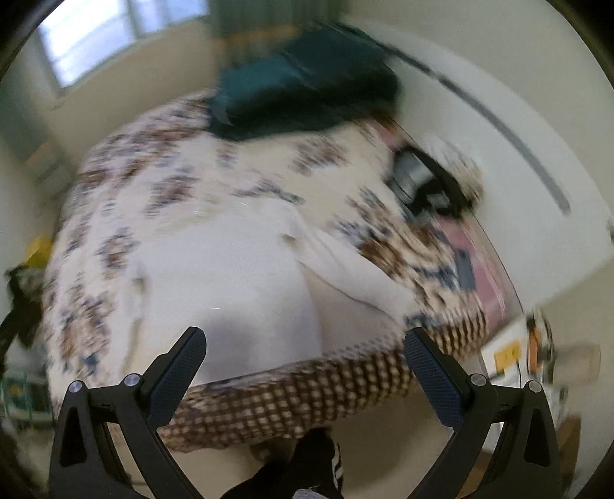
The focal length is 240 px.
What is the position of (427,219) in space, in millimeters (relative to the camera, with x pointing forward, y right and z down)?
(636, 370, -123)

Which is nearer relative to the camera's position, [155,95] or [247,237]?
[247,237]

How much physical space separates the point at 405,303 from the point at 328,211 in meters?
0.324

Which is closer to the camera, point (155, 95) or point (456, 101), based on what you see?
point (456, 101)

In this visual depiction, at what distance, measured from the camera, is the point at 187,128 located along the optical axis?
85.7 centimetres

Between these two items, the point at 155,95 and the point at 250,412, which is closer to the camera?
the point at 250,412

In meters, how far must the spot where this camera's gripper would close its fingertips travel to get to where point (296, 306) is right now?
0.412

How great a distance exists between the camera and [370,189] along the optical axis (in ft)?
2.261

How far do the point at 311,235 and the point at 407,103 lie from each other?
778mm

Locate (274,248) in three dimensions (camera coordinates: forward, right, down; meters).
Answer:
(0.604, -0.075, -0.032)

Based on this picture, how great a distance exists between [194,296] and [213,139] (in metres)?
0.638

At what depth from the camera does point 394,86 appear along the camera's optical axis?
0.658 metres

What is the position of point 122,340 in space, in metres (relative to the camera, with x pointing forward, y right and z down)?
(0.489, -0.506, 0.224)

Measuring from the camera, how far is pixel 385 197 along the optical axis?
2.218 ft

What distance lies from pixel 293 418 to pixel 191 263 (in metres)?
0.464

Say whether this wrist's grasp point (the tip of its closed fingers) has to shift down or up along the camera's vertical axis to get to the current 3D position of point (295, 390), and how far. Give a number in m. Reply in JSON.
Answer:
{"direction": "down", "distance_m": 0.243}

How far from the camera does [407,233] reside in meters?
0.619

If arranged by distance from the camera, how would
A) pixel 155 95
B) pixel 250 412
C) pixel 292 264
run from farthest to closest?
pixel 155 95, pixel 292 264, pixel 250 412

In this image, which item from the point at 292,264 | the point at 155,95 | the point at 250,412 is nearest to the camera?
the point at 250,412

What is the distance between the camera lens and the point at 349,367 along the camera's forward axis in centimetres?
47.3

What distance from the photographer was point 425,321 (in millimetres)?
513

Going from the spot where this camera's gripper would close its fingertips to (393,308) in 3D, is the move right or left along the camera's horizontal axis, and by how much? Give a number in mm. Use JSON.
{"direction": "right", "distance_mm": 211}

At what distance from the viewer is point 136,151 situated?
82.9 centimetres

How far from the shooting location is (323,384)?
0.458 m

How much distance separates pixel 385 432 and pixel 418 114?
52.77 inches

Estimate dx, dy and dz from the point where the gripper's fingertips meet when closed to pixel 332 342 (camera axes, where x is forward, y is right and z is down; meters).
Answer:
(0.370, 0.062, 0.145)

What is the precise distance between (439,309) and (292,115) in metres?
0.792
